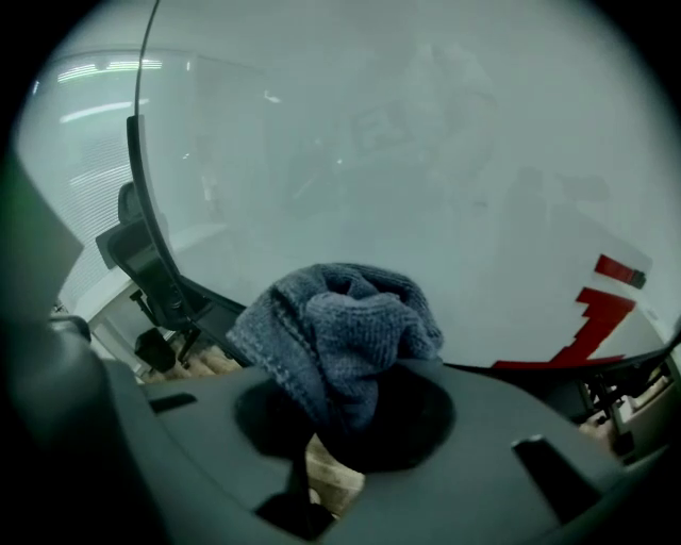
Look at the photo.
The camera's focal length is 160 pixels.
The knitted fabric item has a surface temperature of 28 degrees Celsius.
Tell me the distance from the viewpoint to the bunched grey cloth at (338, 325). Report lengths in cm. A rough figure will do.
approximately 6 centimetres
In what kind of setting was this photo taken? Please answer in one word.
Office
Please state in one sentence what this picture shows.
A wide-angle view shows a bunched, blue-grey knitted item at the gripper, in front of a glossy white board with red markings.
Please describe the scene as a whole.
A crumpled blue-grey knitted fabric item sits at the grey gripper in the foreground. Behind it is a large, glossy white board bearing a red shape and a red and black object at the lower right. On the left, a dark office chair stands near a window with blinds.
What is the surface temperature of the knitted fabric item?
The surface temperature of the knitted fabric item is 28 degrees Celsius.
